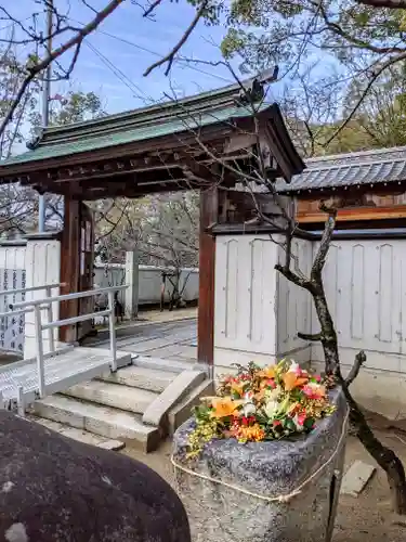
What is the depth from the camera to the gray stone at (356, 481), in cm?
364.6
